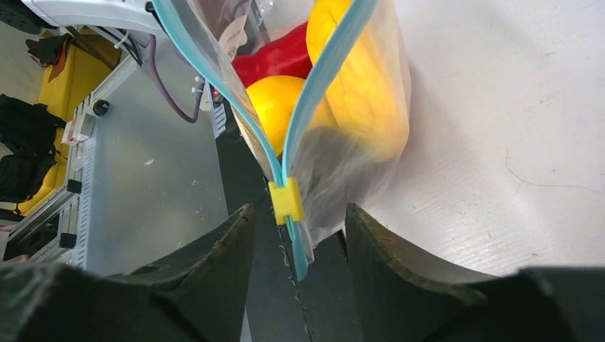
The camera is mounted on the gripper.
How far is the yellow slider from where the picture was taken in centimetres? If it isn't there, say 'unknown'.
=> From the lens, the yellow slider is about 12.5 cm away.
